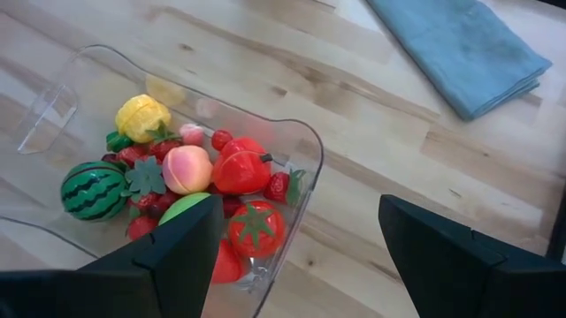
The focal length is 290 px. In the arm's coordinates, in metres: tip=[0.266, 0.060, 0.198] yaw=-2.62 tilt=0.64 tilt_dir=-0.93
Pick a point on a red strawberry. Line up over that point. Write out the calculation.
Red strawberry: pixel (142, 225)
Where the gripper would land: (309, 227)
Error right in the picture: about -0.167 m
Error up in the picture: about 0.000 m
Picture right, in the arm's axes = (cos(yaw), sin(yaw)) = (cos(-2.62), sin(-2.62)) = (-0.867, -0.498)
Picture up, in the arm's axes = (-sin(yaw), cos(yaw)) = (0.498, -0.867)
Move = error right * picture right + error up * picture up = -0.167 * (-0.867, -0.498) + 0.000 * (0.498, -0.867) = (0.145, 0.083) m
New position = tip + move = (0.266, 0.060) + (0.145, 0.083) = (0.411, 0.143) m
Distance to move = sqrt(0.145^2 + 0.083^2) = 0.167 m
Already lined up (within 0.02 m)? 0.167 >= 0.02, so no
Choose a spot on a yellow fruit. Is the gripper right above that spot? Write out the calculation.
Yellow fruit: pixel (142, 113)
Where the gripper would land: (309, 227)
Error right in the picture: about -0.179 m
Error up in the picture: about 0.119 m
Picture right, in the arm's axes = (cos(yaw), sin(yaw)) = (cos(-2.62), sin(-2.62)) = (-0.867, -0.498)
Picture up, in the arm's axes = (-sin(yaw), cos(yaw)) = (0.498, -0.867)
Move = error right * picture right + error up * picture up = -0.179 * (-0.867, -0.498) + 0.119 * (0.498, -0.867) = (0.214, -0.014) m
New position = tip + move = (0.266, 0.060) + (0.214, -0.014) = (0.480, 0.046) m
Distance to move = sqrt(0.214^2 + (-0.014)^2) = 0.214 m
Lined up (within 0.02 m)? 0.214 >= 0.02, so no
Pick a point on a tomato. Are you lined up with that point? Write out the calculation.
Tomato: pixel (256, 226)
Where the gripper would land: (309, 227)
Error right in the picture: about -0.049 m
Error up in the picture: about -0.001 m
Picture right, in the arm's axes = (cos(yaw), sin(yaw)) = (cos(-2.62), sin(-2.62)) = (-0.867, -0.498)
Picture up, in the arm's axes = (-sin(yaw), cos(yaw)) = (0.498, -0.867)
Move = error right * picture right + error up * picture up = -0.049 * (-0.867, -0.498) + (-0.001) * (0.498, -0.867) = (0.042, 0.025) m
New position = tip + move = (0.266, 0.060) + (0.042, 0.025) = (0.308, 0.085) m
Distance to move = sqrt(0.042^2 + 0.025^2) = 0.049 m
Lined up (within 0.02 m)? 0.049 >= 0.02, so no
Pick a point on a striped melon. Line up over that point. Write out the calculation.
Striped melon: pixel (93, 185)
Where the gripper would land: (309, 227)
Error right in the picture: about -0.208 m
Error up in the picture: about 0.036 m
Picture right, in the arm's axes = (cos(yaw), sin(yaw)) = (cos(-2.62), sin(-2.62)) = (-0.867, -0.498)
Picture up, in the arm's axes = (-sin(yaw), cos(yaw)) = (0.498, -0.867)
Move = error right * picture right + error up * picture up = -0.208 * (-0.867, -0.498) + 0.036 * (0.498, -0.867) = (0.198, 0.072) m
New position = tip + move = (0.266, 0.060) + (0.198, 0.072) = (0.464, 0.132) m
Distance to move = sqrt(0.198^2 + 0.072^2) = 0.211 m
Already lined up (within 0.02 m)? 0.211 >= 0.02, so no
